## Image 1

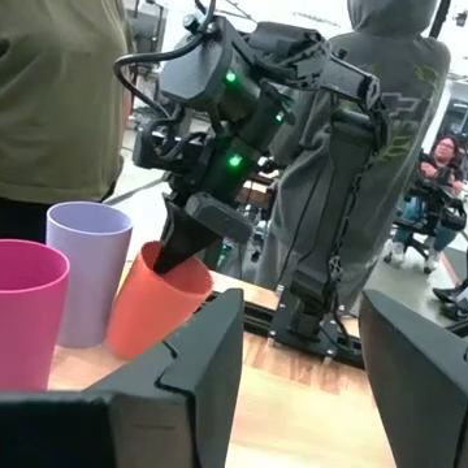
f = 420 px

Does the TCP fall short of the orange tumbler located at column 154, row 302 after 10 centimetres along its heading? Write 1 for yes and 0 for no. 1
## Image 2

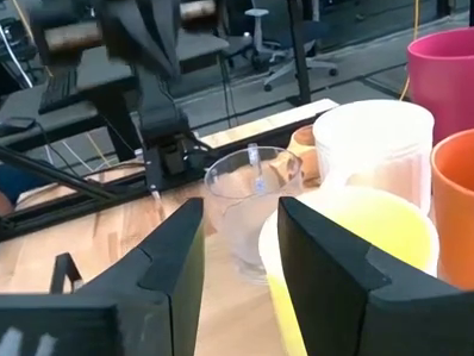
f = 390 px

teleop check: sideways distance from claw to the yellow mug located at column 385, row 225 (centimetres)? 8.7 centimetres to the right to line up with the yellow mug located at column 385, row 225.
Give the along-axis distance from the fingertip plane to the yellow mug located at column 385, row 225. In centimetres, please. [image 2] 8.8 centimetres or so.
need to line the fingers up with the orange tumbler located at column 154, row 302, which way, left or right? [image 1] From what I can see, left.
